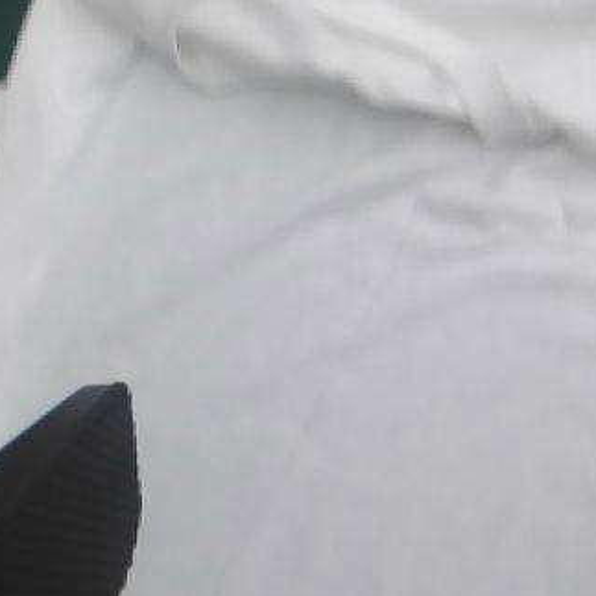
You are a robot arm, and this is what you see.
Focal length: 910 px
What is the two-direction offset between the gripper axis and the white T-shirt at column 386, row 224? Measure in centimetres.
right by 0.5 / down by 8.5
